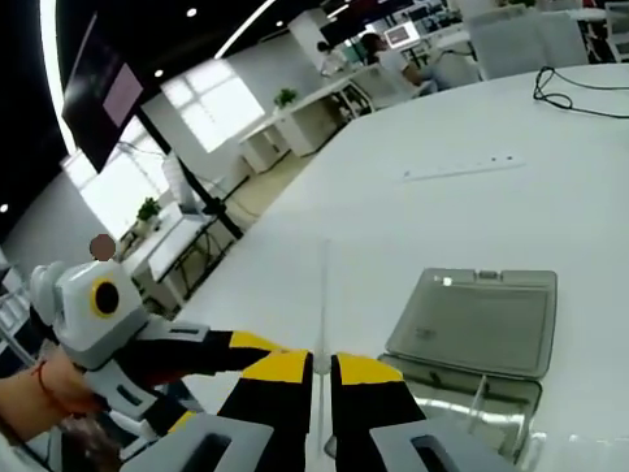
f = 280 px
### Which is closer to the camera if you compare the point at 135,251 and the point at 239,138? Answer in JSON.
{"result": "point at 135,251"}

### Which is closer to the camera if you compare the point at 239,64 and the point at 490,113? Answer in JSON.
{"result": "point at 490,113"}

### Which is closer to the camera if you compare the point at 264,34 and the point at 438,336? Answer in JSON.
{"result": "point at 438,336"}

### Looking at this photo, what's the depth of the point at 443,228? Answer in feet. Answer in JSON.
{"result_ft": 1.3}

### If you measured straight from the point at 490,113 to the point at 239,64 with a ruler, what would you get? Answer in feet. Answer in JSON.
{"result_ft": 19.3}

